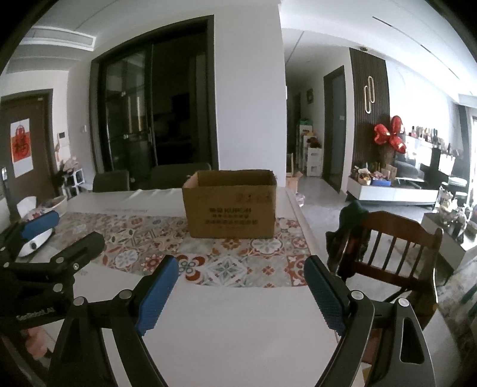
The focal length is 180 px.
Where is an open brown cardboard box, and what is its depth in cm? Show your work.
Location: (231, 205)
Opposite edges: (184, 204), (275, 204)
Size in the image = 275 - 184 = 91 px
True size: about 22.8 cm
Depth = focal length * true size / size in the image = 180 * 22.8 / 91 = 45.1 cm
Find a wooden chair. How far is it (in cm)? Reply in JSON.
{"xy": [390, 250], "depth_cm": 41.8}
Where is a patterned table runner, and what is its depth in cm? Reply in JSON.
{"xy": [227, 262], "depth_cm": 40.7}
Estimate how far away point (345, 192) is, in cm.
243.0
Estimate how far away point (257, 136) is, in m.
1.481
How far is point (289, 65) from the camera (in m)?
2.749
